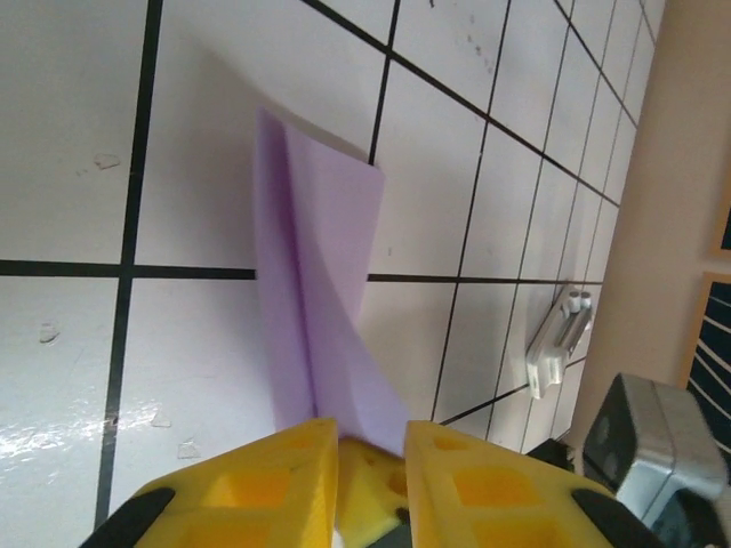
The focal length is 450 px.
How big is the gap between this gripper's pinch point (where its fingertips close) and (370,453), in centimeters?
8.5

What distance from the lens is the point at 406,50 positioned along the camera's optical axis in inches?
8.06

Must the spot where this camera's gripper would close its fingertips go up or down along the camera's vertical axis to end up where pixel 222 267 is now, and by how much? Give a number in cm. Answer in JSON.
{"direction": "up", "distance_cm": 3.7}

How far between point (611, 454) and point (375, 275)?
12.1cm

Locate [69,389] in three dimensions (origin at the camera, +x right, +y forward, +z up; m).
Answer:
(-0.082, 0.125, -0.032)

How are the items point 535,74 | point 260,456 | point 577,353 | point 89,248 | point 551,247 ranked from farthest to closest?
1. point 577,353
2. point 551,247
3. point 535,74
4. point 89,248
5. point 260,456

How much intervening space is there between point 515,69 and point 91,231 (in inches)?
10.60

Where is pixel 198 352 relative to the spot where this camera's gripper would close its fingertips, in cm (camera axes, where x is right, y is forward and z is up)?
(-5.8, 6.0, 0.8)

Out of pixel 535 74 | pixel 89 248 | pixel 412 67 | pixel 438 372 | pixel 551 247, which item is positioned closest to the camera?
pixel 89 248

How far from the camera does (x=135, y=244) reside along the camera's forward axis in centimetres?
13.1

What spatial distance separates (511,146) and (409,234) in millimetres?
123

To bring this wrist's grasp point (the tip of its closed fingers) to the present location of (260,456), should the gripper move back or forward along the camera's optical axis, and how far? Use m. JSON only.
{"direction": "back", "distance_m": 0.020}

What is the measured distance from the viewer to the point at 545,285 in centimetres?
41.6

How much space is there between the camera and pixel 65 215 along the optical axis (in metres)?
0.116

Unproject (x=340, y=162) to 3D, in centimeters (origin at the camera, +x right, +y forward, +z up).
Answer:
(-0.9, 18.7, 4.7)

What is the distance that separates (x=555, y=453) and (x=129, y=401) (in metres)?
0.172

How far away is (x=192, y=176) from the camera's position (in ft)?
0.460

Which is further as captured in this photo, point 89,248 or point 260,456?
point 89,248

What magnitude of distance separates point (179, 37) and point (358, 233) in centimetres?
10.3

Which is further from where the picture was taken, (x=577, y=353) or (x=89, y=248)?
(x=577, y=353)

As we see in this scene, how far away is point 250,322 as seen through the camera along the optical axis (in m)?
0.168

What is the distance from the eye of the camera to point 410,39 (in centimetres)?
20.5

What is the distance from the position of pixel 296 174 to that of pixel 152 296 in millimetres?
68

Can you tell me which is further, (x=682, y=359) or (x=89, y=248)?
(x=682, y=359)

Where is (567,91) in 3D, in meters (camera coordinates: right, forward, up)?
(0.166, 0.364, 0.150)

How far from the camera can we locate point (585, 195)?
1.501 feet

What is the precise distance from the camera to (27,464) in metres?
0.121
